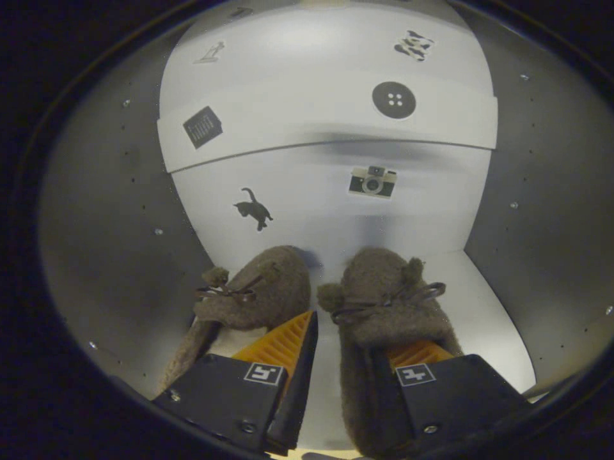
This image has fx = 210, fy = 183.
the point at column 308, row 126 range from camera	5.3 inches
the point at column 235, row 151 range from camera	5.9 inches
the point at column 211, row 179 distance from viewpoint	6.5 inches
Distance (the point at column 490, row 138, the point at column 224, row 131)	9.5 inches
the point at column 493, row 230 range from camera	5.9 inches
